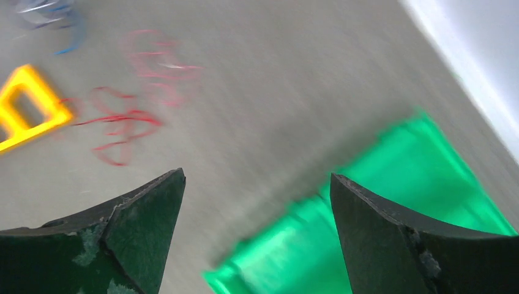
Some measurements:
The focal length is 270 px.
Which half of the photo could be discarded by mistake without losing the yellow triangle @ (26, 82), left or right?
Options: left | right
right
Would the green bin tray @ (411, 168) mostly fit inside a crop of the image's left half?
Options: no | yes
no
